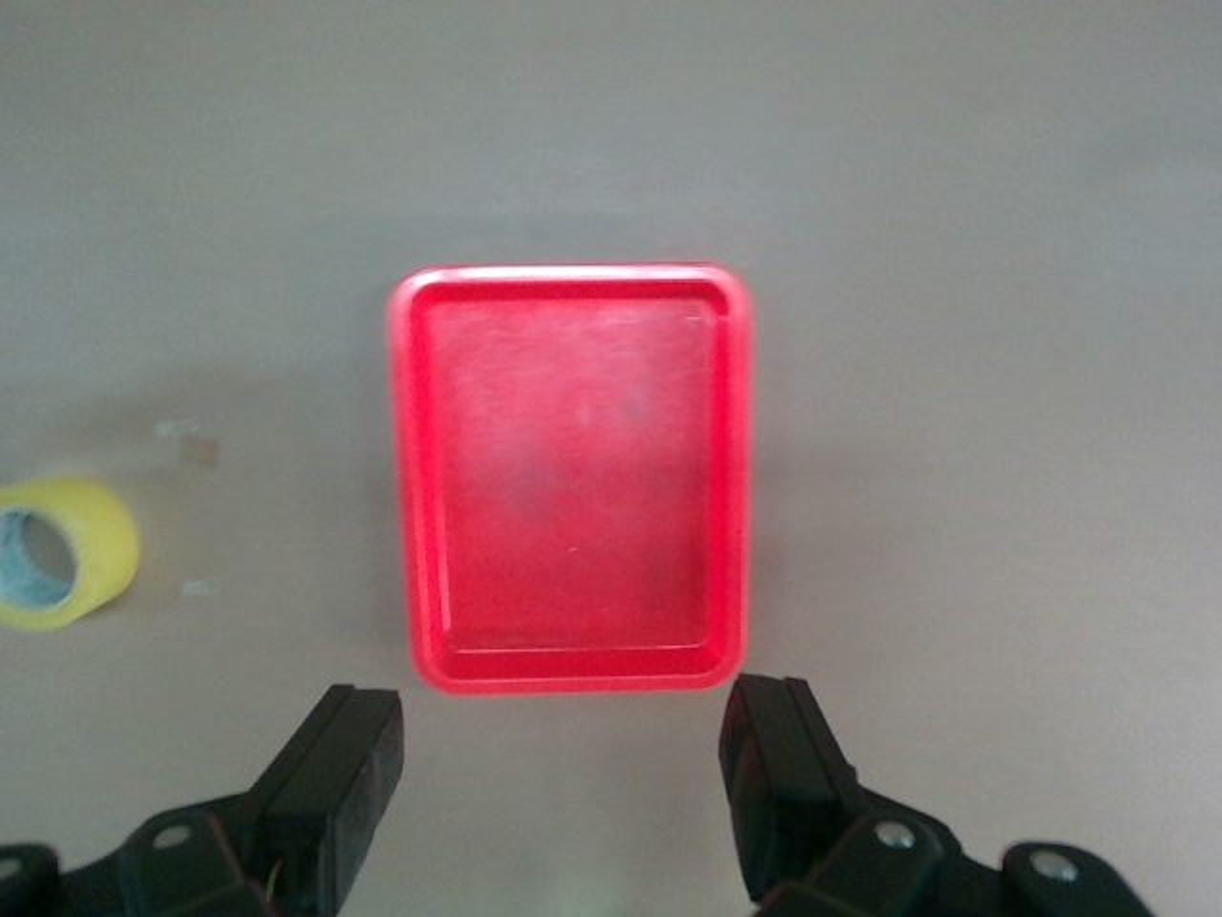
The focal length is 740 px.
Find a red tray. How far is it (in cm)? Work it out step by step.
Location: (569, 400)
Edges: (568, 265), (576, 690)
Apparent size = sqrt((576 - 568)^2 + (690 - 265)^2) = 425 px
Real size: about 32.8 cm
Depth = focal length * real size / apparent size = 740 * 32.8 / 425 = 57.1 cm
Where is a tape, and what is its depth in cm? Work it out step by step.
Location: (44, 597)
Edges: (69, 478), (69, 621)
Apparent size = 621 - 478 = 143 px
Real size: about 11.0 cm
Depth = focal length * real size / apparent size = 740 * 11.0 / 143 = 56.9 cm
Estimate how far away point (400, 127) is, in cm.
54.0
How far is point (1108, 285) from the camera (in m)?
0.570
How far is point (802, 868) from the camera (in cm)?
18.8
